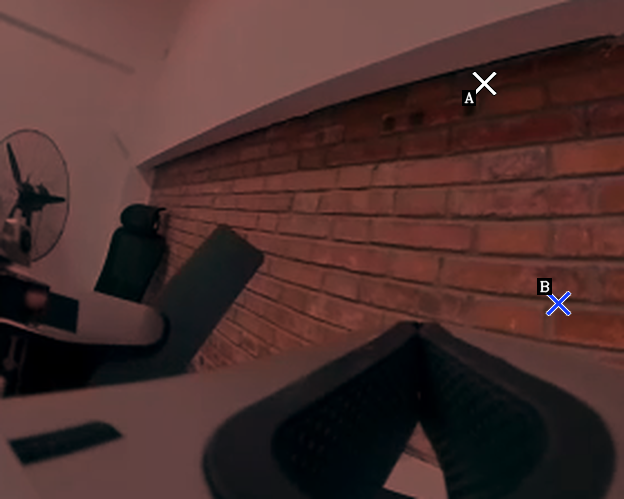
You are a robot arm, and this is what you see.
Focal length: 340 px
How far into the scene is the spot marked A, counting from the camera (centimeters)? 48.0 cm
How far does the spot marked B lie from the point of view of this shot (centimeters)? 38.3 cm
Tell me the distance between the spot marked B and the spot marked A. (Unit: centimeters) 38.6 cm
